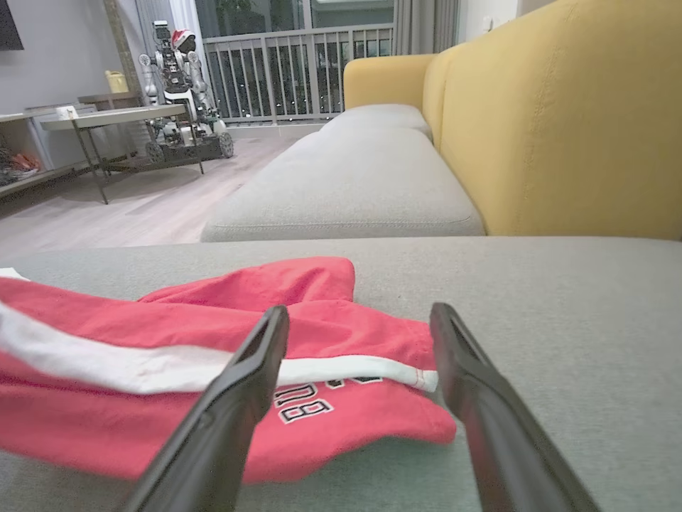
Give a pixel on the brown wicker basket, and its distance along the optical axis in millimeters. I don't see a brown wicker basket.
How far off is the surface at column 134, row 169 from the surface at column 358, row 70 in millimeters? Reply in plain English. Close to 1765 mm.
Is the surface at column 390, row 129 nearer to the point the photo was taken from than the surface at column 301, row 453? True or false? false
